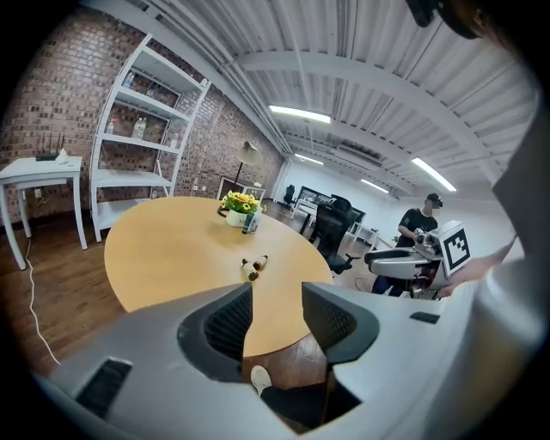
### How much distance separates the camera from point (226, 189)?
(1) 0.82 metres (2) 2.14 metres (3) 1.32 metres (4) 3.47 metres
4

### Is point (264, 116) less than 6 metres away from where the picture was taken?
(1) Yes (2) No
1

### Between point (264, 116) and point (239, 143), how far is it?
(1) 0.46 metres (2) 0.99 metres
2

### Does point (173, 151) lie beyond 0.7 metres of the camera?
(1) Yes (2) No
1

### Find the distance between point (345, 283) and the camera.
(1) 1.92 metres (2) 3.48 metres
1

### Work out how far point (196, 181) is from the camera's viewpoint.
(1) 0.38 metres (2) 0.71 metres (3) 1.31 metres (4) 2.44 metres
4

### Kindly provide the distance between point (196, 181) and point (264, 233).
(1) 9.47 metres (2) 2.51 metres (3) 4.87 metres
2

